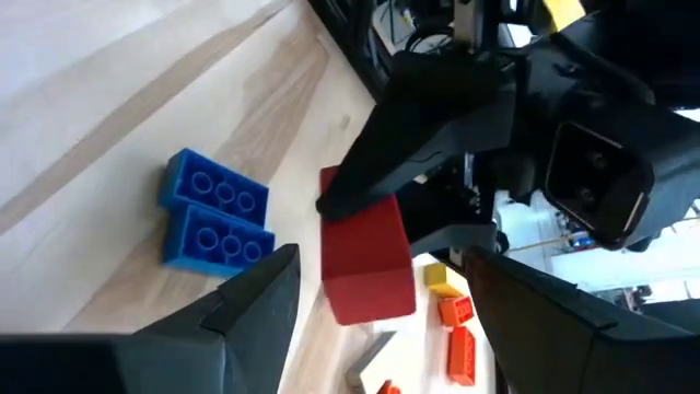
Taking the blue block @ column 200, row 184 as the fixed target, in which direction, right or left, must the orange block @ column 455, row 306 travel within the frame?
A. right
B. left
B.
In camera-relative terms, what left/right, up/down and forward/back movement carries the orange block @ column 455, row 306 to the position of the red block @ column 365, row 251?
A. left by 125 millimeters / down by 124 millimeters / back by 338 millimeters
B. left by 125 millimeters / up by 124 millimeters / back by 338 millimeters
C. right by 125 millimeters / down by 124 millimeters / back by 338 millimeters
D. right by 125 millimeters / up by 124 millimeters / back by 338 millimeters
B.
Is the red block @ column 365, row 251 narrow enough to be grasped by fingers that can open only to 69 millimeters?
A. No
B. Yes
B.
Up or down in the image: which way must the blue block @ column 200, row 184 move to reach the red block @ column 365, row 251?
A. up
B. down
B.
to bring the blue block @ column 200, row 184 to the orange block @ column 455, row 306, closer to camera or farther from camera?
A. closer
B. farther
B.
